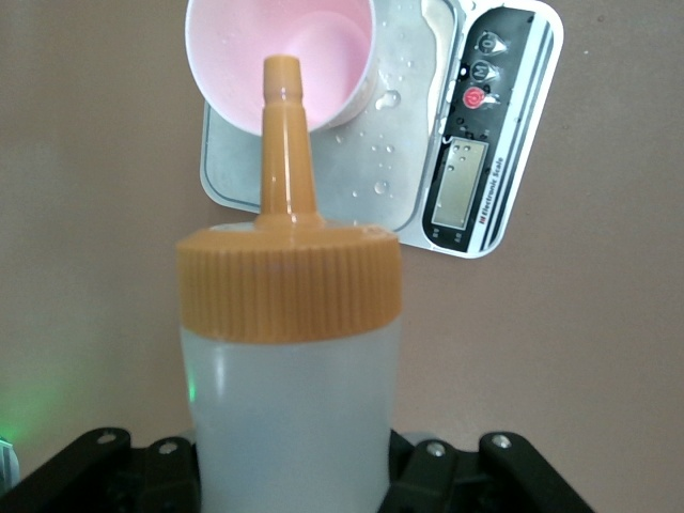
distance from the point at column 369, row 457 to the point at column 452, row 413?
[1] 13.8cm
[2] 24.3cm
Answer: 2
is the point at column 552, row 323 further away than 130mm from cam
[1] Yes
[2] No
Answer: 1
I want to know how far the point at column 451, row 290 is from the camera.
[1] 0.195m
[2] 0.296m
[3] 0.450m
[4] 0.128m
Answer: 2
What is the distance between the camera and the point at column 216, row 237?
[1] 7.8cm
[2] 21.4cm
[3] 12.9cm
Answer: 1
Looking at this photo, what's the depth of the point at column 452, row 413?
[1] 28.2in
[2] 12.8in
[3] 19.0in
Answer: 2
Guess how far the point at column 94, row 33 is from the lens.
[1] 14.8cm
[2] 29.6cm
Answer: 2
